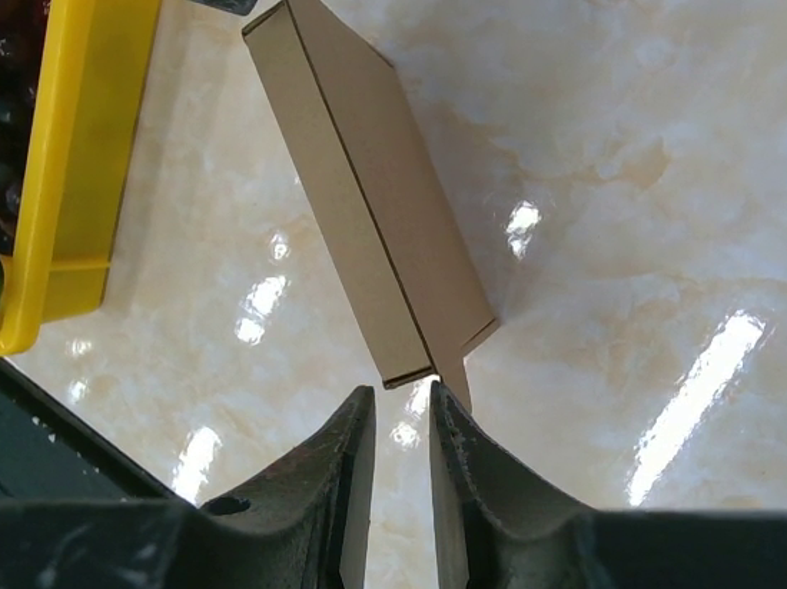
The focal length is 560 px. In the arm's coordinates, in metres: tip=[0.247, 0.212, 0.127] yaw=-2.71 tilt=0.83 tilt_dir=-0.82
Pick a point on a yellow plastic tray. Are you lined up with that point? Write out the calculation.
Yellow plastic tray: pixel (99, 22)
Where the gripper would land, going straight down: (447, 365)
Offset right in the image ~ -0.172 m
Offset up in the image ~ 0.143 m
Image right, in the arm's axes = (cos(yaw), sin(yaw)) = (cos(-2.71), sin(-2.71)) = (-0.908, -0.418)
Image up, in the arm's axes = (-sin(yaw), cos(yaw)) = (0.418, -0.908)
Move = offset right * image right + offset up * image up = -0.172 * (-0.908, -0.418) + 0.143 * (0.418, -0.908) = (0.216, -0.058) m
Goal = tip + move = (0.247, 0.212) + (0.216, -0.058) = (0.463, 0.154) m
Length of the move = sqrt(0.216**2 + (-0.058)**2) = 0.224 m
Lined up (within 0.02 m)? 0.224 >= 0.02, so no
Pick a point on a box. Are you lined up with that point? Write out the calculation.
Box: pixel (357, 149)
Where the gripper would land, going straight down: (447, 365)
Offset right in the image ~ -0.029 m
Offset up in the image ~ 0.072 m
Image right, in the arm's axes = (cos(yaw), sin(yaw)) = (cos(-2.71), sin(-2.71)) = (-0.908, -0.418)
Image up, in the arm's axes = (-sin(yaw), cos(yaw)) = (0.418, -0.908)
Move = offset right * image right + offset up * image up = -0.029 * (-0.908, -0.418) + 0.072 * (0.418, -0.908) = (0.056, -0.053) m
Goal = tip + move = (0.247, 0.212) + (0.056, -0.053) = (0.303, 0.159) m
Length of the move = sqrt(0.056**2 + (-0.053)**2) = 0.077 m
Lined up (within 0.02 m)? 0.077 >= 0.02, so no
